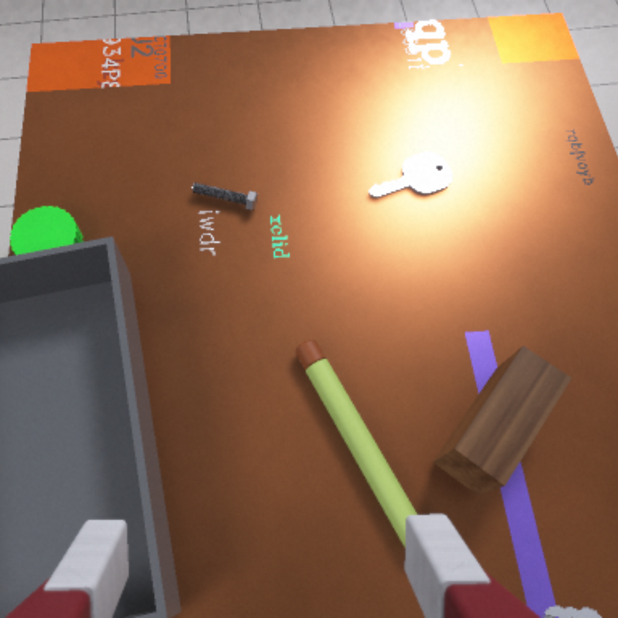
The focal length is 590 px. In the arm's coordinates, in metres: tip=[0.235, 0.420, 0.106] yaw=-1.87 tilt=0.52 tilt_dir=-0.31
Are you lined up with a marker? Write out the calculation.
Marker: at (356, 436)
Going straight down, the gripper lands at: (265, 555)
Gap right in the image ≈ 0.040 m
Gap up in the image ≈ 0.047 m
Image right, in the arm's axes = (cos(yaw), sin(yaw)) = (cos(-1.87), sin(-1.87)) = (-0.295, -0.956)
Image up, in the arm's axes = (-sin(yaw), cos(yaw)) = (0.956, -0.295)
Move = gap right × image right + gap up × image up = 0.040 × (-0.295, -0.956) + 0.047 × (0.956, -0.295) = (0.033, -0.052) m
Target = tip + move = (0.235, 0.420) + (0.033, -0.052) = (0.268, 0.368) m
Length of the move = √(0.033² + (-0.052)²) = 0.062 m
Lined up (within 0.02 m)? 0.062 ≥ 0.02, so no
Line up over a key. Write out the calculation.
Key: at (419, 176)
Going straight down, the gripper lands at: (265, 555)
Gap right in the image ≈ 0.087 m
Gap up in the image ≈ 0.189 m
Image right, in the arm's axes = (cos(yaw), sin(yaw)) = (cos(-1.87), sin(-1.87)) = (-0.295, -0.956)
Image up, in the arm's axes = (-sin(yaw), cos(yaw)) = (0.956, -0.295)
Move = gap right × image right + gap up × image up = 0.087 × (-0.295, -0.956) + 0.189 × (0.956, -0.295) = (0.155, -0.139) m
Target = tip + move = (0.235, 0.420) + (0.155, -0.139) = (0.390, 0.281) m
Length of the move = √(0.155² + (-0.139)²) = 0.208 m
Lined up before moving (within 0.02 m)? 0.208 ≥ 0.02, so no
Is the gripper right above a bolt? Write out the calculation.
Bolt: at (227, 195)
Going straight down, the gripper lands at: (265, 555)
Gap right in the image ≈ -0.017 m
Gap up in the image ≈ 0.176 m
Image right, in the arm's axes = (cos(yaw), sin(yaw)) = (cos(-1.87), sin(-1.87)) = (-0.295, -0.956)
Image up, in the arm's axes = (-sin(yaw), cos(yaw)) = (0.956, -0.295)
Move = gap right × image right + gap up × image up = -0.017 × (-0.295, -0.956) + 0.176 × (0.956, -0.295) = (0.173, -0.036) m
Target = tip + move = (0.235, 0.420) + (0.173, -0.036) = (0.408, 0.384) m
Length of the move = √(0.173² + (-0.036)²) = 0.177 m
Lined up (within 0.02 m)? 0.177 ≥ 0.02, so no
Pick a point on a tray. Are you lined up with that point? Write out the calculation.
Tray: at (12, 435)
Going straight down, the gripper lands at: (265, 555)
Gap right in the image ≈ -0.113 m
Gap up in the image ≈ 0.051 m
Image right, in the arm's axes = (cos(yaw), sin(yaw)) = (cos(-1.87), sin(-1.87)) = (-0.295, -0.956)
Image up, in the arm's axes = (-sin(yaw), cos(yaw)) = (0.956, -0.295)
Move = gap right × image right + gap up × image up = -0.113 × (-0.295, -0.956) + 0.051 × (0.956, -0.295) = (0.082, 0.093) m
Target = tip + move = (0.235, 0.420) + (0.082, 0.093) = (0.317, 0.513) m
Length of the move = √(0.082² + 0.093²) = 0.124 m
Lined up (within 0.02 m)? 0.124 ≥ 0.02, so no
